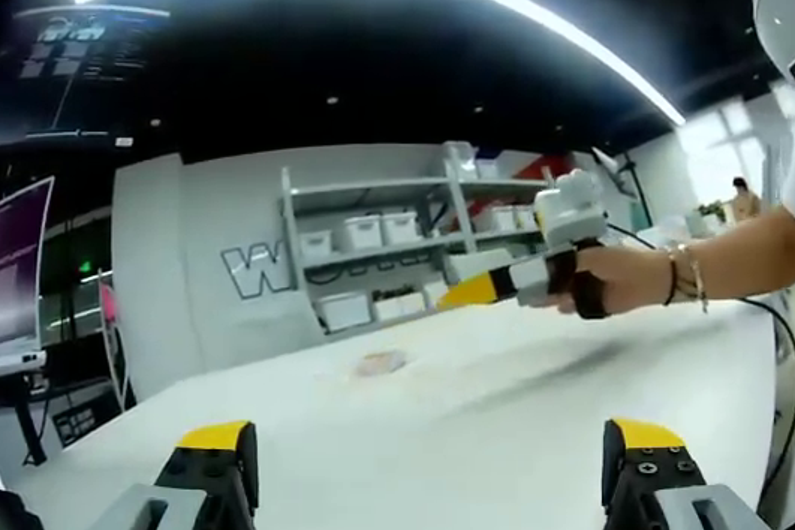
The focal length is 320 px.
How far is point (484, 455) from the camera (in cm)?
17.1
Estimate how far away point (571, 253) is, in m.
0.27
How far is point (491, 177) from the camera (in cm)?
371.2
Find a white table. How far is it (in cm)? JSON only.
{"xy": [437, 437], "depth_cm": 21.4}
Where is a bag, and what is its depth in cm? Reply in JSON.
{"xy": [381, 364], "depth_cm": 48.5}
